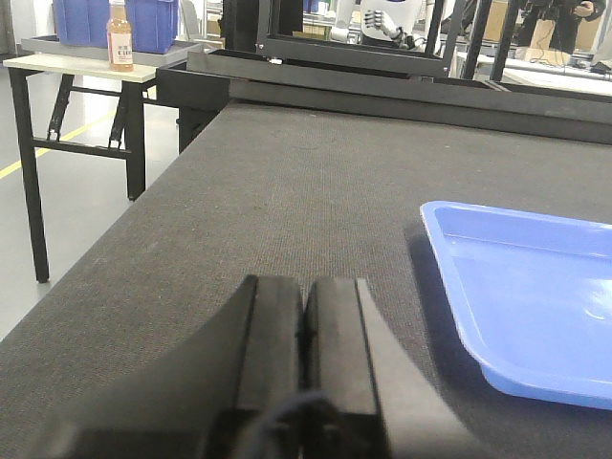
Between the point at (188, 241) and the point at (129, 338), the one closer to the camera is the point at (129, 338).
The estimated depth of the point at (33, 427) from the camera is 242 millimeters.
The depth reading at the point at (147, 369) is 74 millimeters.
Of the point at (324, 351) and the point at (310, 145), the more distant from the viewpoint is the point at (310, 145).
